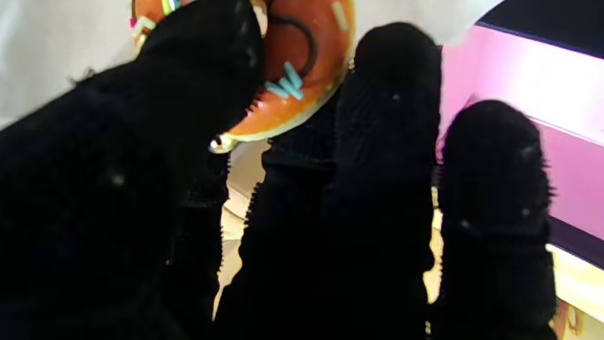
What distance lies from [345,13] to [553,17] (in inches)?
4.36

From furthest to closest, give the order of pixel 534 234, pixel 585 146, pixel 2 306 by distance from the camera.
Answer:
pixel 585 146, pixel 534 234, pixel 2 306

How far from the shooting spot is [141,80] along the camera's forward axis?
2.55 inches

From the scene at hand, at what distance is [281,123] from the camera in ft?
0.37

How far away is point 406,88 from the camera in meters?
0.10

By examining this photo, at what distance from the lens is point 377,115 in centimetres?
9.8

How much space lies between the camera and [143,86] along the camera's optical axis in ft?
0.21

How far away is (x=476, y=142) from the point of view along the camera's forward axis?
10.1 cm

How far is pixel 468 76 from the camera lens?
29.2cm

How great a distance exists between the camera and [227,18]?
0.08 metres

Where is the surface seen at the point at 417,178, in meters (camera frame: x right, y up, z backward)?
(0.023, -0.002, -0.100)

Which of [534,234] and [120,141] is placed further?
[534,234]

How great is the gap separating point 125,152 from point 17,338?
0.96 inches

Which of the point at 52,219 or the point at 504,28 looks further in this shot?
the point at 504,28

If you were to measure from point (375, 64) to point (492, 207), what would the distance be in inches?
1.51

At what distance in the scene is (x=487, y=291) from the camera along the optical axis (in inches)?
4.13

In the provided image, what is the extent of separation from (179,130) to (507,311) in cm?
8.0

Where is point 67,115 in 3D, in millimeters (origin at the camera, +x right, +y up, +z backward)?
(-30, 7, -55)

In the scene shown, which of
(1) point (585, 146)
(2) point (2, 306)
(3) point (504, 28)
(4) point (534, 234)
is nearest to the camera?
(2) point (2, 306)

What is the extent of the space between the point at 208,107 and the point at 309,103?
0.04 m

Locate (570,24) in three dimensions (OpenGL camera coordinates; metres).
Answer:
(0.094, 0.052, -0.173)

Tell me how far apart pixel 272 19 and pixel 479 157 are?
53 millimetres

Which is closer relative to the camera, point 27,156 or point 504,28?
point 27,156
